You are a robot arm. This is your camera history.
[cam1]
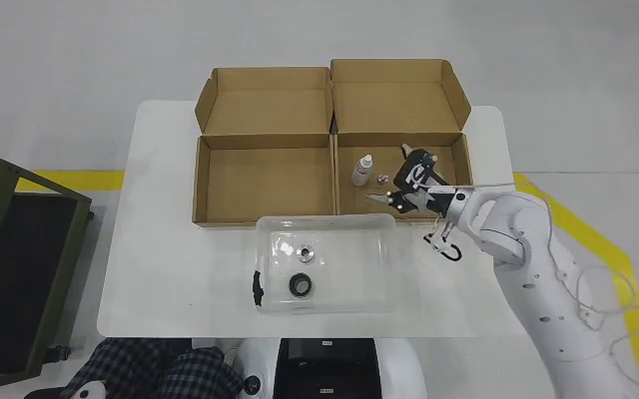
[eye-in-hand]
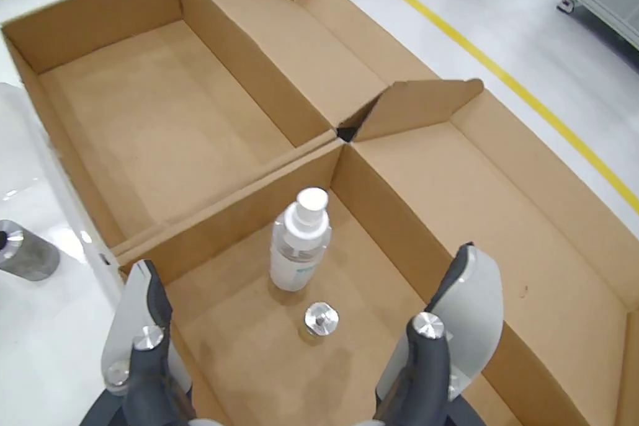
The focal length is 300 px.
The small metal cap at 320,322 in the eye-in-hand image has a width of 0.03 m.
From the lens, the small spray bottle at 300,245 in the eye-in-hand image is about 0.18 m away.
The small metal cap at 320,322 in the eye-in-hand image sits 0.25 m from the camera.
